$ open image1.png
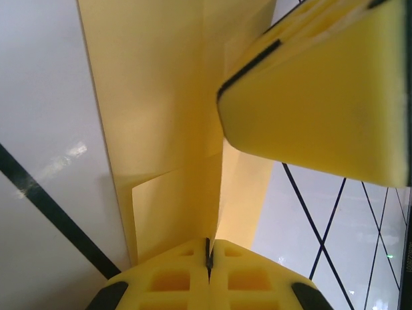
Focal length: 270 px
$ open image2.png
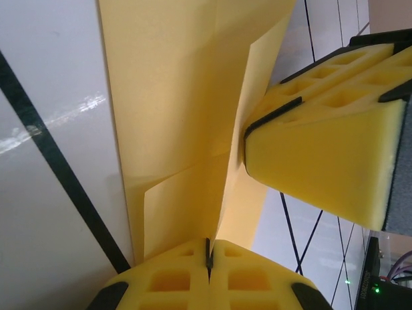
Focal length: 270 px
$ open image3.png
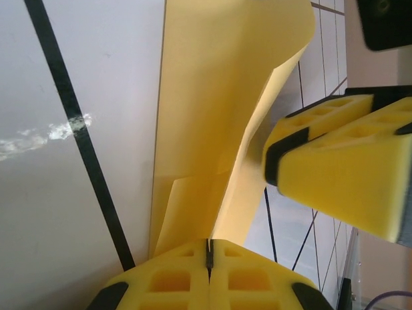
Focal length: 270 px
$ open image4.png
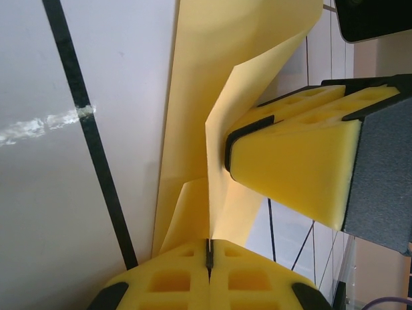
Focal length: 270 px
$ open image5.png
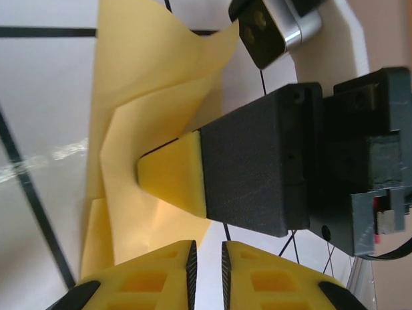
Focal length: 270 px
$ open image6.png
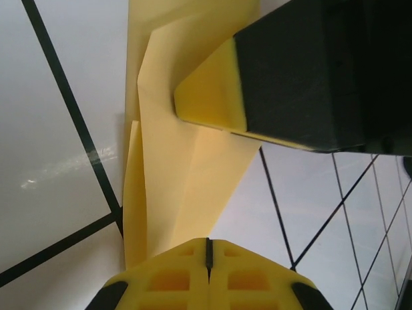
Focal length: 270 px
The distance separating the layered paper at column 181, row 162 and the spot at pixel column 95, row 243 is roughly 51 mm.
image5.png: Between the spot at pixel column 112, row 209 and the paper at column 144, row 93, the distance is 60 mm.
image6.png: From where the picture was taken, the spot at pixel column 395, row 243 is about 364 mm away.
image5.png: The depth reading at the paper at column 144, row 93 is 137 mm.
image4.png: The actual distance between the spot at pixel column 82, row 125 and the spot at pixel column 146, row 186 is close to 27 mm.
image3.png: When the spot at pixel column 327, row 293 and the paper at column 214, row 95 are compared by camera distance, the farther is the spot at pixel column 327, row 293.
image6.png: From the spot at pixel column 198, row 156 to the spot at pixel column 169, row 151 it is 18 mm.
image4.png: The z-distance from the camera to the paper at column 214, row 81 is 103 mm.
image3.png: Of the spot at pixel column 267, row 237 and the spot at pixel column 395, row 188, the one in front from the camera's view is the spot at pixel column 395, row 188.
